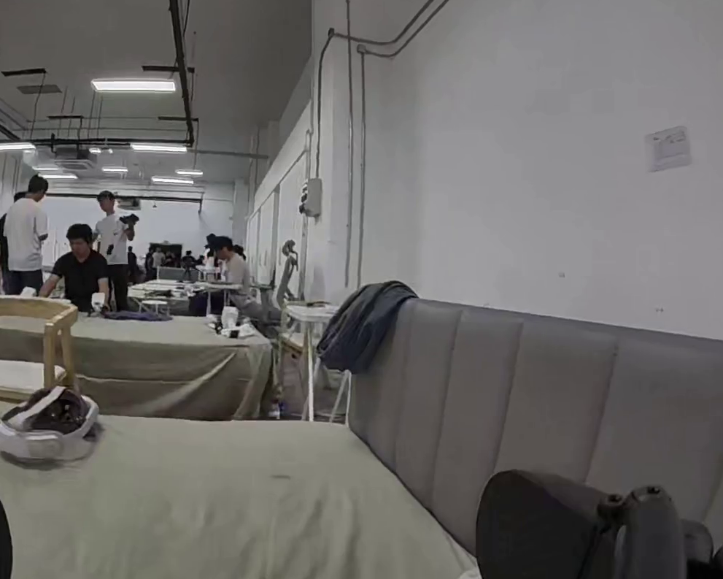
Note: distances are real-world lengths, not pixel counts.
Euclidean the point at <350, 67>–the point at <209, 303> = 9.4 feet
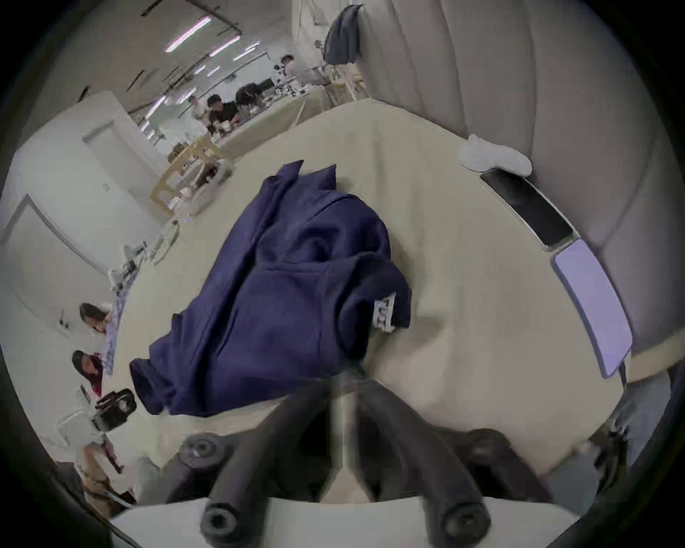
Euclidean the point at <458, 349>–the point at <238, 420> = 0.9 feet
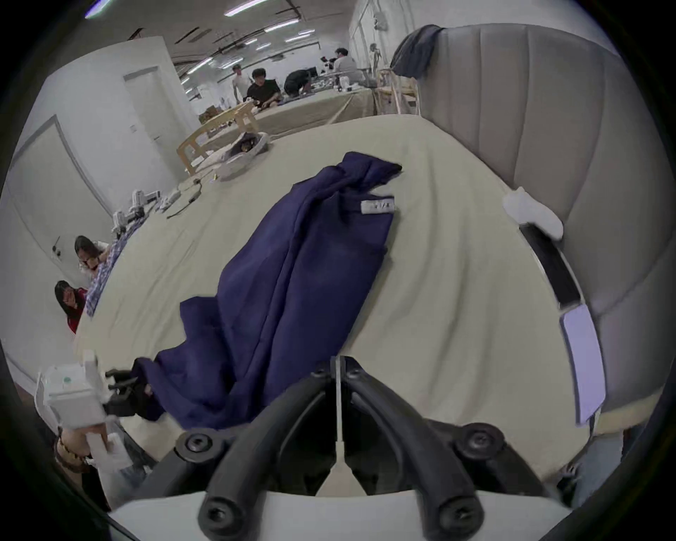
Euclidean the point at <486, 399>–the point at <498, 311> = 0.4 feet
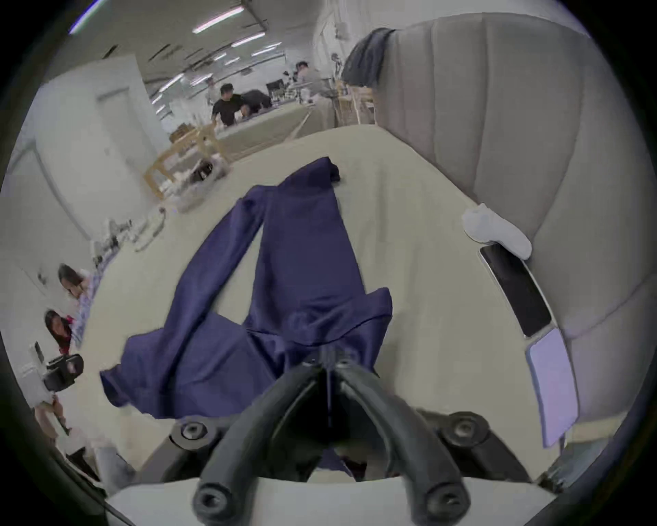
Euclidean the point at <389, 155>–the point at <391, 372> = 1.8 feet
